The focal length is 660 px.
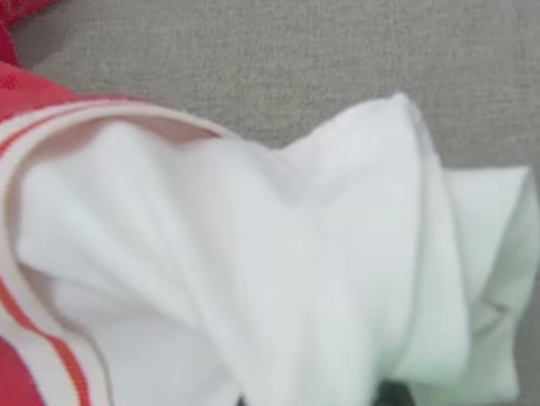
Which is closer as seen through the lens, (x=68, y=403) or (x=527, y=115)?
(x=68, y=403)

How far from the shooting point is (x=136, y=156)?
10.2 cm

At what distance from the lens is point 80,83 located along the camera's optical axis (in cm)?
26.4

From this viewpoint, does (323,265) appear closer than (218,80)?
Yes

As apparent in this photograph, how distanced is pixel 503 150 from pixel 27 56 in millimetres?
190

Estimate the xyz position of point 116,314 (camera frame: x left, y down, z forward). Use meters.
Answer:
(0.025, 0.018, 0.108)

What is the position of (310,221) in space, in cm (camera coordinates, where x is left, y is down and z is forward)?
(-0.6, 0.3, 9.3)

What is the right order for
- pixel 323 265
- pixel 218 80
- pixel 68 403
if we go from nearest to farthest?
pixel 323 265 < pixel 68 403 < pixel 218 80

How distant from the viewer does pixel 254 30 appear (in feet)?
0.856

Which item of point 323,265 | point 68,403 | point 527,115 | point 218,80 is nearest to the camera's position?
point 323,265

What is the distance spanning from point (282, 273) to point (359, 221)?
14mm

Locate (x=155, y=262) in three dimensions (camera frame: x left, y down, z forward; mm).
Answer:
(16, 9, 95)

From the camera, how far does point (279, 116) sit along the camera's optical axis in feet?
0.780

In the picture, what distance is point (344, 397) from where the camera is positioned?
0.246ft

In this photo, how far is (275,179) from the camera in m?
0.100

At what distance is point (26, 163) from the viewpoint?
10.5 centimetres

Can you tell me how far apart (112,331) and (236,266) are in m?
0.032

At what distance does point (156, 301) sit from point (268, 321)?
0.020 metres

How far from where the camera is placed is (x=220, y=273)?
90mm

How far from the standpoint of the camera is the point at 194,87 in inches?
9.90
